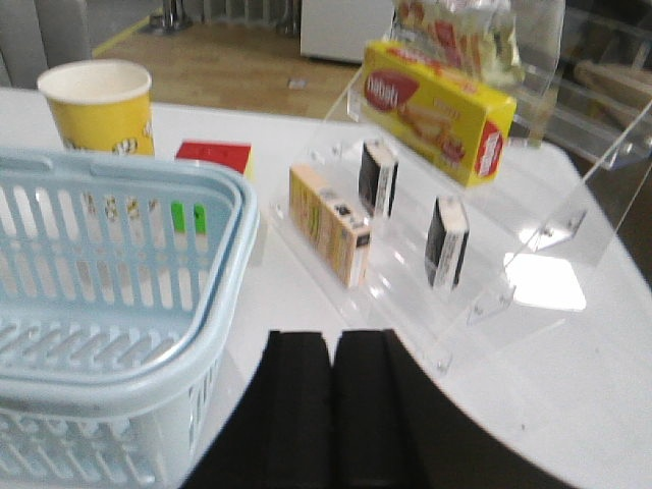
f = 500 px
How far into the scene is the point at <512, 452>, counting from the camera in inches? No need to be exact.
3 inches
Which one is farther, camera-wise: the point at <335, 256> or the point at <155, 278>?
the point at <335, 256>
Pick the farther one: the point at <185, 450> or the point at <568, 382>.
the point at <568, 382>
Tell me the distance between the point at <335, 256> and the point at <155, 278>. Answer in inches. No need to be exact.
8 inches
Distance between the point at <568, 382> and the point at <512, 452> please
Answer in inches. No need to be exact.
19 inches
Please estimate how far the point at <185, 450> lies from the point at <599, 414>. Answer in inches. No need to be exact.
15 inches
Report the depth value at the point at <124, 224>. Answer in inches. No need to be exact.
17 inches
